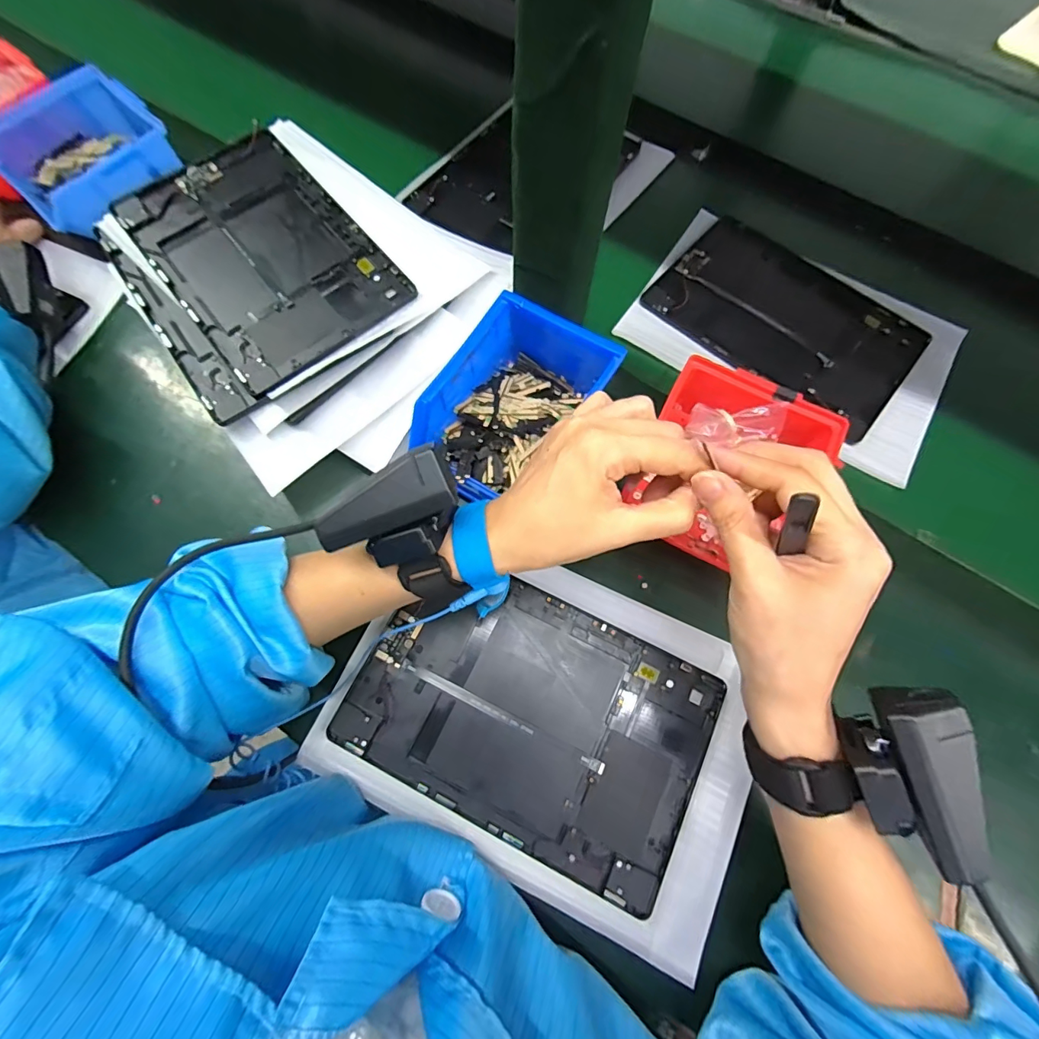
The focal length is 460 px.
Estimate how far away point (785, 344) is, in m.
0.438
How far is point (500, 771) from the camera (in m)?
0.316
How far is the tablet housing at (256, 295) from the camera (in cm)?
38.6
